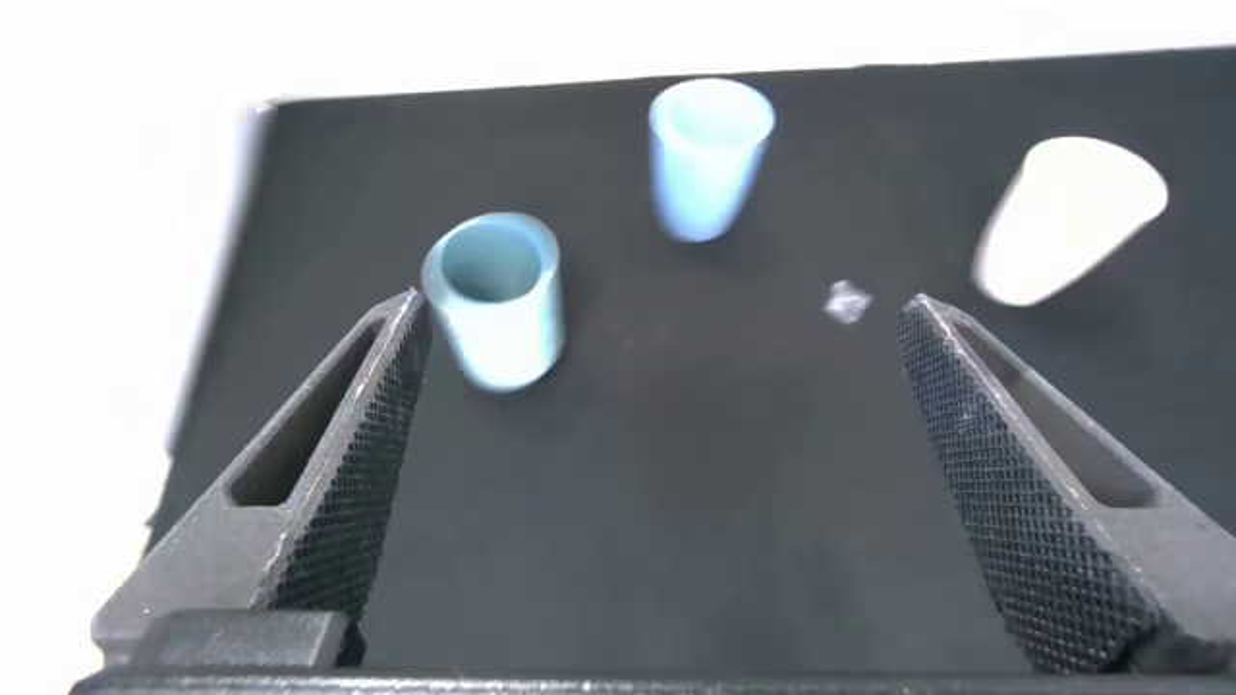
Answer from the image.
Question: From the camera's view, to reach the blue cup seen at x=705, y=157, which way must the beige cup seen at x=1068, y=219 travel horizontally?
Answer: left

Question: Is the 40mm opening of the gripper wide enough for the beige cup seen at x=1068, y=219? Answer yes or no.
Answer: No

